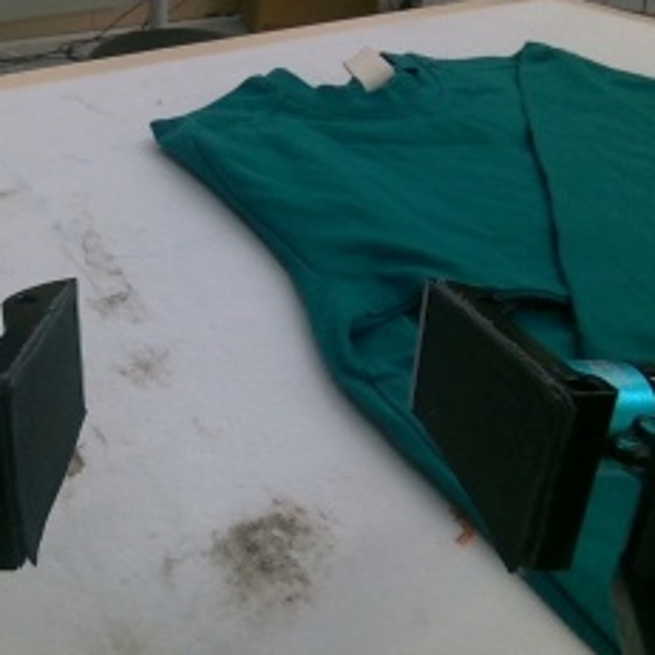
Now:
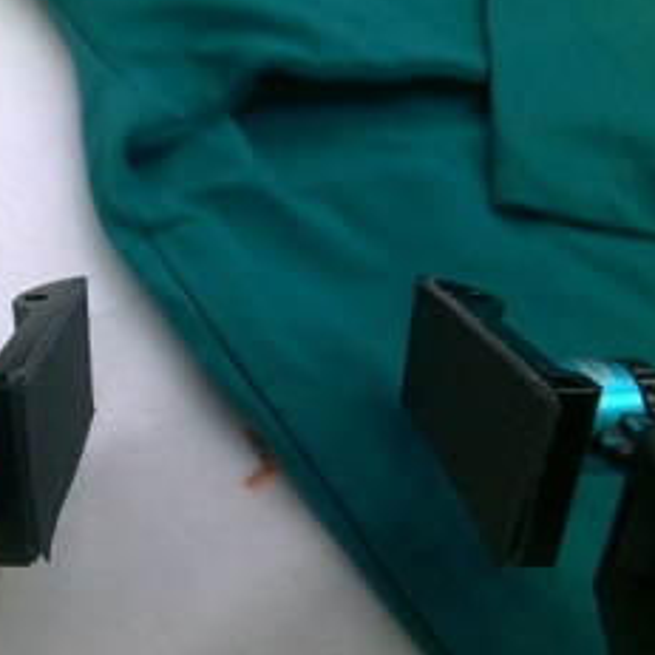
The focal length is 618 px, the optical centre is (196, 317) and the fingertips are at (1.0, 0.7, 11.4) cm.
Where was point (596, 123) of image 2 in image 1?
[648, 334]
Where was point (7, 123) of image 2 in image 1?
[250, 307]
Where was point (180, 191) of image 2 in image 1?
[385, 358]
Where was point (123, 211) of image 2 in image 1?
[355, 368]
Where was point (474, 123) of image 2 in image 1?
[565, 329]
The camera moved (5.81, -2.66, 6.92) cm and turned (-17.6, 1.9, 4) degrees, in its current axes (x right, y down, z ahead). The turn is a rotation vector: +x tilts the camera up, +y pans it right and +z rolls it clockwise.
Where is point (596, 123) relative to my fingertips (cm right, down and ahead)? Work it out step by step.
In image 1: (648, 334)
Lens distortion: small, but the parallax is too slight for a reliable depth
Estimated depth ≈ 14.0 cm
Right of the camera ≈ 9.2 cm
Down from the camera ≈ -4.5 cm
From the fingertips = (right, down, depth) - fingertips = (9.2, -4.5, 14.0) - (1.0, 0.7, 11.4) = (8.2, -5.2, 2.6) cm
Between the fingers? no
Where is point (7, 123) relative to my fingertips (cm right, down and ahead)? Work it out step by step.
In image 1: (250, 307)
Lens distortion: small
Corrected for the turn = (250, 307) rotated by (17.6, -1.9, -4) degrees = (224, 107)
Shift in x = 224 - 7 = 217 px
Pixels from centre = 224 - 196 = 28 px
Depth = (focal length × move right - pixels from centre × move ahead) / shift = (618 × 5.81 - 28 × 6.92) / 217 = (3590.58 - 193.76) / 217 = 3396.82 / 217 = 15.7 cm
Right of the camera = (x - centre x) × depth / focal length = (7 - 196) × 15.7 / 618 = -4.8 cm
Down from the camera = (y - centre y) × depth / focal length = (123 - 317) × 15.7 / 618 = -4.9 cm
From the fingertips = (right, down, depth) - fingertips = (-4.8, -4.9, 15.7) - (1.0, 0.7, 11.4) = (-5.8, -5.6, 4.3) cm
Between the fingers? no
